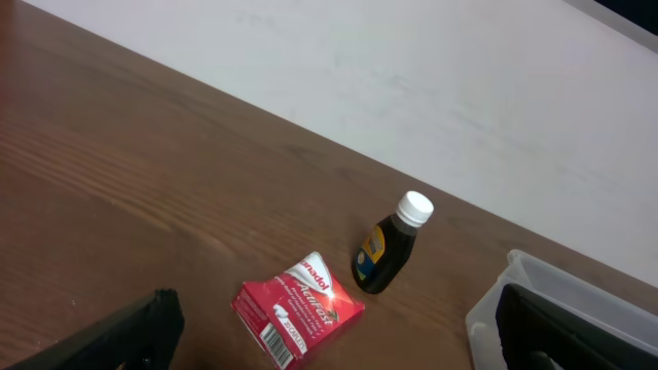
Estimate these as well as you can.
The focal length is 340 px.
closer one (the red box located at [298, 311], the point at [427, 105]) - the red box located at [298, 311]
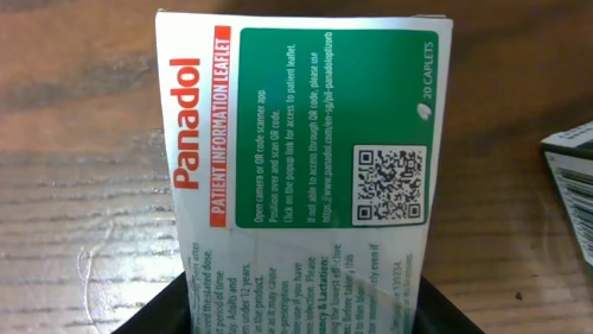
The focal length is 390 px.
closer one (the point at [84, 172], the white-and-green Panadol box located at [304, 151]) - the white-and-green Panadol box located at [304, 151]
